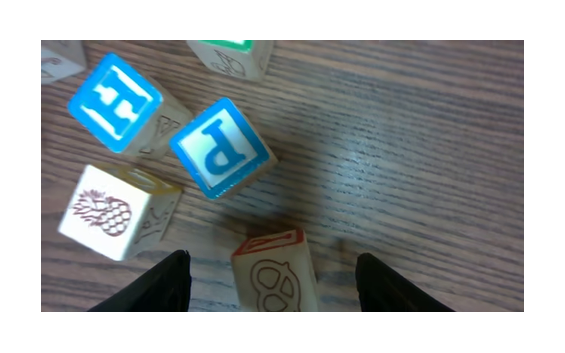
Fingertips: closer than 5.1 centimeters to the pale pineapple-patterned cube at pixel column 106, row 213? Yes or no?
no

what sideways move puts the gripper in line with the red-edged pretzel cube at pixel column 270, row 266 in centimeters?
left by 0.3

